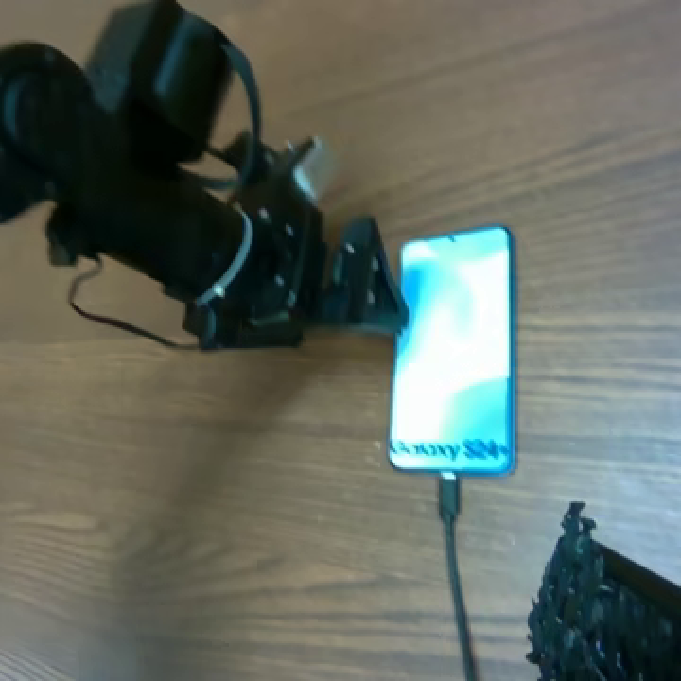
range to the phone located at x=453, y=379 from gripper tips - 31 centimeters
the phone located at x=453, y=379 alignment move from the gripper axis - right by 12 centimeters; down by 11 centimeters
